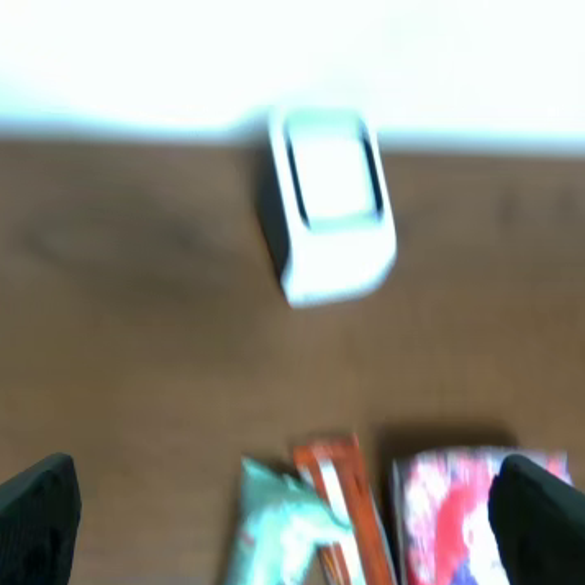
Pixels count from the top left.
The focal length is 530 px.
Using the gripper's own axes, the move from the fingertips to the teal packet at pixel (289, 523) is 0.3 centimeters right, 18.5 centimeters down and 15.0 centimeters forward.
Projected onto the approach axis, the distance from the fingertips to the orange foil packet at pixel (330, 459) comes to 21.6 centimeters.
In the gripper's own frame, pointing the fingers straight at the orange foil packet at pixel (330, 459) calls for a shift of 3.2 centimeters right and 19.7 centimeters down.
